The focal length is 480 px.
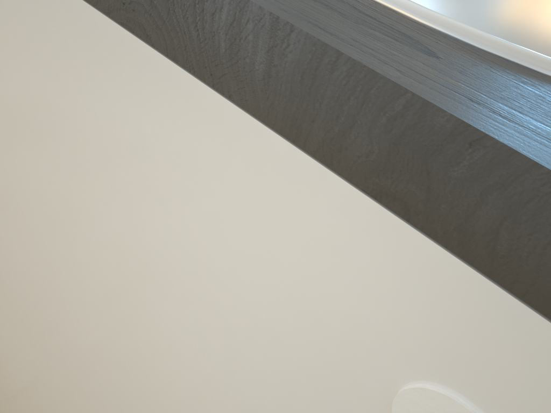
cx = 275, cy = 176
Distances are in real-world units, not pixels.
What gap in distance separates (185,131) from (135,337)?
0.18 meters

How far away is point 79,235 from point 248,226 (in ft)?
0.55

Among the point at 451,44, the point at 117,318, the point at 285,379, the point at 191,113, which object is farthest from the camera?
the point at 117,318

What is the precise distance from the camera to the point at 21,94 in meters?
0.30

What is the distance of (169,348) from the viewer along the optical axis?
302 mm

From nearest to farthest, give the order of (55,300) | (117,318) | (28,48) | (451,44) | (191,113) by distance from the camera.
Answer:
(451,44) < (191,113) < (28,48) < (117,318) < (55,300)

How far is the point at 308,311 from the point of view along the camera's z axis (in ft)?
0.68

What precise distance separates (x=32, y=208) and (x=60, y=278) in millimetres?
60

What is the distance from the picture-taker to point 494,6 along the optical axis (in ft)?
1.69

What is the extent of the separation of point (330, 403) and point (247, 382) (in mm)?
56

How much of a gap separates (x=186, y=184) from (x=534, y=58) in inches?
6.3

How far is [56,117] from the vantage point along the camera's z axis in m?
0.29

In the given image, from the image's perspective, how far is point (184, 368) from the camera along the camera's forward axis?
11.8 inches

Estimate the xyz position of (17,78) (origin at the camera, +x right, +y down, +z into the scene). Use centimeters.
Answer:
(-16, -6, 30)

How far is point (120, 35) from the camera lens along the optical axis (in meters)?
0.22

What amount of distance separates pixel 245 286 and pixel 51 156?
17cm

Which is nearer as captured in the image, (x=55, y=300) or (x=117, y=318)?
(x=117, y=318)

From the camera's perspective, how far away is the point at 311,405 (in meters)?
0.23

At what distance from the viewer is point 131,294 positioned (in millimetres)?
309

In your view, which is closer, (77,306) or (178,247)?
(178,247)

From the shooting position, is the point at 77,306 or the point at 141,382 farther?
the point at 77,306

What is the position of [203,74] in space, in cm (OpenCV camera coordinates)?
(-3, -4, 19)

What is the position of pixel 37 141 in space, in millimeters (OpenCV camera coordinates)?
(-157, -23, 314)
